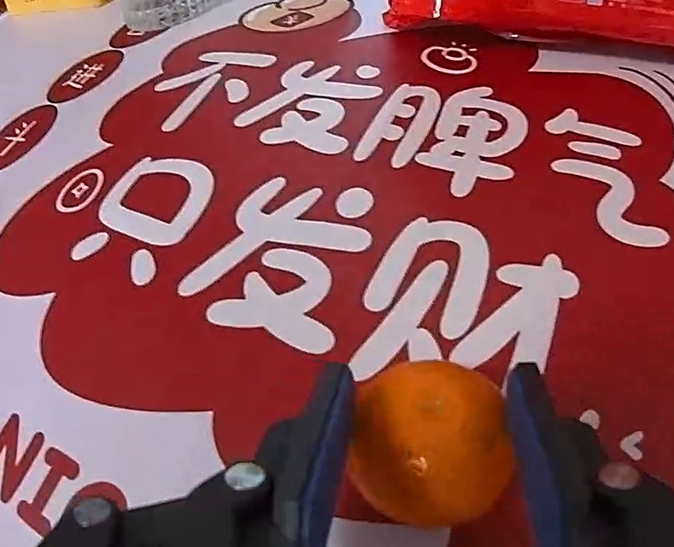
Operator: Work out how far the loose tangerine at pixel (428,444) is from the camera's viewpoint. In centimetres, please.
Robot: Around 12 centimetres
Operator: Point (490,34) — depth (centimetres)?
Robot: Around 29 centimetres
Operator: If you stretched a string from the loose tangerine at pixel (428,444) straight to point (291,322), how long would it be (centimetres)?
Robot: Around 8 centimetres
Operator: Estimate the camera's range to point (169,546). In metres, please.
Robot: Around 0.07 metres
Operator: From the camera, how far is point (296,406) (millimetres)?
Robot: Around 163 millimetres
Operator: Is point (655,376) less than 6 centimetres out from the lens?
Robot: Nope
